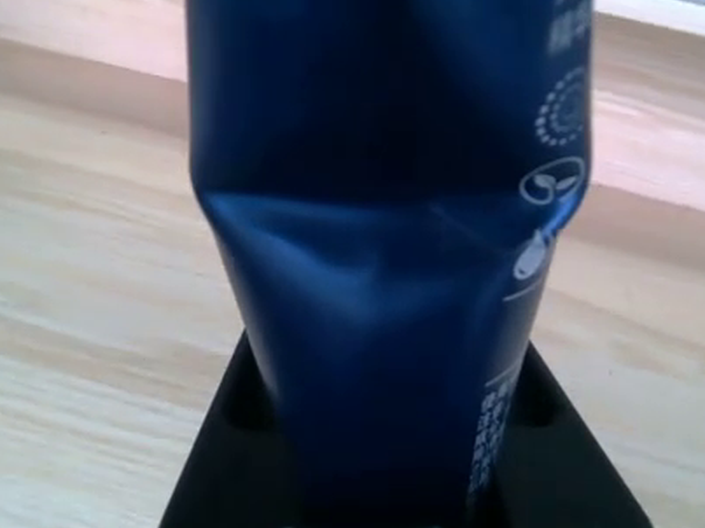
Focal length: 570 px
**Which is the more faraway one, the tube seen at 385,224 or the spot at 90,86?**
The spot at 90,86.

**Which is the more faraway one, the spot at 139,420 or the spot at 572,371?**
The spot at 572,371.

**Which is the more faraway one, the spot at 700,212 or the spot at 20,420?**
The spot at 700,212.

**the depth at the spot at 21,278?**
28.1 cm.

**For this image, determine the depth of the spot at 56,249.**
30.6 cm.

**how far is it the spot at 90,86 to the tube seen at 385,224**
52.6 cm.

**What distance separates the spot at 56,249 from the spot at 21,278?**
3.0 cm.

